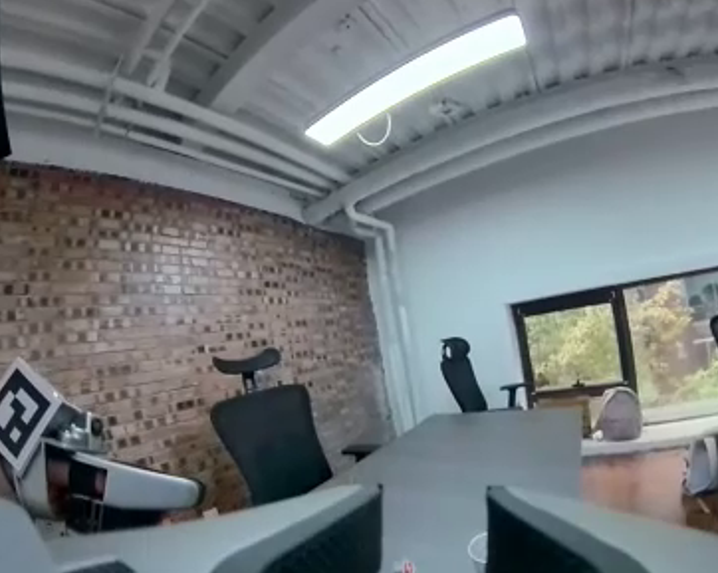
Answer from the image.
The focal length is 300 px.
Question: How much farther from the camera is the point at (298, 232) than the point at (621, 308)?
Answer: approx. 0.87 metres

Question: i need the depth for the point at (169, 389)
Answer: approx. 1.56 metres

Question: How far away does the point at (383, 338) sit from the point where this was shot?
Answer: approx. 2.98 metres

Question: Determine the distance from the point at (667, 227) to the point at (298, 232).
Answer: approx. 3.00 metres

Question: Range to the point at (237, 88)?
Answer: approx. 1.54 metres

